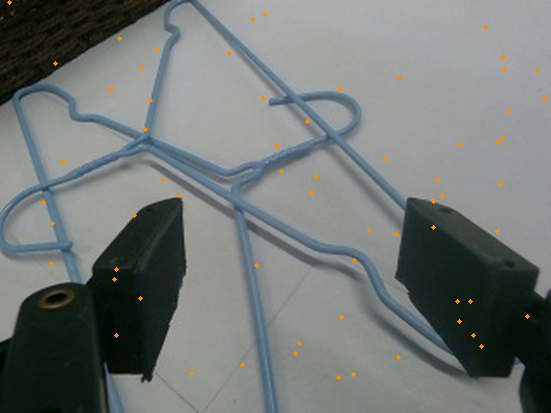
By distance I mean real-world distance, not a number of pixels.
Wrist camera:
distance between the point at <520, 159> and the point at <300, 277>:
14.0cm
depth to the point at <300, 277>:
17.9cm
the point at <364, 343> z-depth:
15.8cm
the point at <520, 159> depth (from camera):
21.0cm
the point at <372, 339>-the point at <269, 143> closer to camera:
The point at <372, 339>
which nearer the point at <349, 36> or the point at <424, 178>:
The point at <424, 178>
